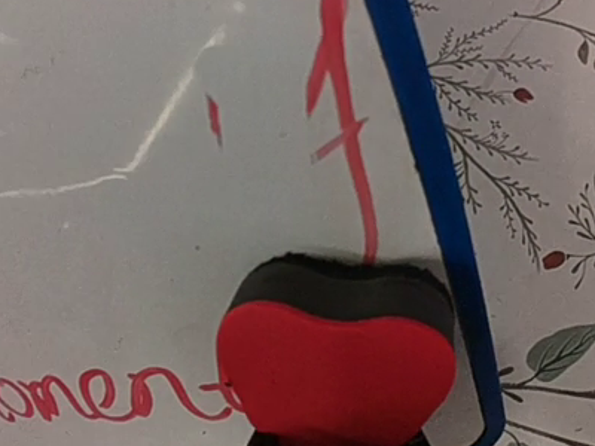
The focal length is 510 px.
Which sits further from the lens, the spot at pixel (521, 411) or the spot at pixel (101, 101)?
Answer: spot at pixel (521, 411)
Which sits further from the lens, the spot at pixel (84, 384) or the spot at pixel (148, 192)?
Answer: spot at pixel (84, 384)
Which sits further from the lens, the spot at pixel (448, 30) or the spot at pixel (372, 347)?
Answer: spot at pixel (448, 30)
Find the depth of the spot at pixel (39, 118). Give it in inches. Digits only.
Answer: 3.1
how far the spot at pixel (101, 101) from the spot at pixel (372, 347)
Give it in inches. Digits only.
Answer: 2.3
